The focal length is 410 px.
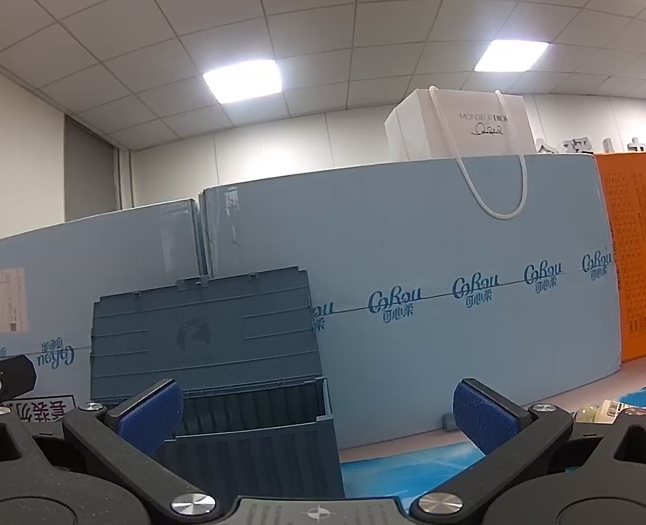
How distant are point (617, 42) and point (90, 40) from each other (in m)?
4.259

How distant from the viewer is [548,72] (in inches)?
137.88

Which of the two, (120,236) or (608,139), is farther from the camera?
(608,139)

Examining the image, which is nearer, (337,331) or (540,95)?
(337,331)

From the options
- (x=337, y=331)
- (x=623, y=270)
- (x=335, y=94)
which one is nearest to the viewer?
(x=337, y=331)

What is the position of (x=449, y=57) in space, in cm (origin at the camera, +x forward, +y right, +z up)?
(322.5, 109.5, 178.9)

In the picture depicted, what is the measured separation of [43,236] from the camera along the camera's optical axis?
0.394 metres

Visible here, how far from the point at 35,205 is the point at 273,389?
302.2 centimetres

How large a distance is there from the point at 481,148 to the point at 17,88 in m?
3.202

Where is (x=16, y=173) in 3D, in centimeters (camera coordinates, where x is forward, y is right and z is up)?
(228.1, -209.5, 64.0)

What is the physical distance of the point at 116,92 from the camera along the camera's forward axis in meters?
2.882

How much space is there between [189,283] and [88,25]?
8.320ft

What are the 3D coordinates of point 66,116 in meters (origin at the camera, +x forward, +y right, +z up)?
(2.963, -2.181, 1.282)

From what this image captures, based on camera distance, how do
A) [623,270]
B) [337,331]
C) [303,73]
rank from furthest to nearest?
[303,73]
[623,270]
[337,331]

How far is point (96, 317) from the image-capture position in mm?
347

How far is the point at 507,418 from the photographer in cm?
9.2

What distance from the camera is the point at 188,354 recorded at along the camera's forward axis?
33.0 cm

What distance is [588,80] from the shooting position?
3.603 meters

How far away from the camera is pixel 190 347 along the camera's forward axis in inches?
13.12

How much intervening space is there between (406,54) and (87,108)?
2.708 metres

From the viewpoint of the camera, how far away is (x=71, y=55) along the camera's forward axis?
220.4cm

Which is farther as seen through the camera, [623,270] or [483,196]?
[623,270]

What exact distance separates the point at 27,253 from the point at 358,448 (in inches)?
16.43
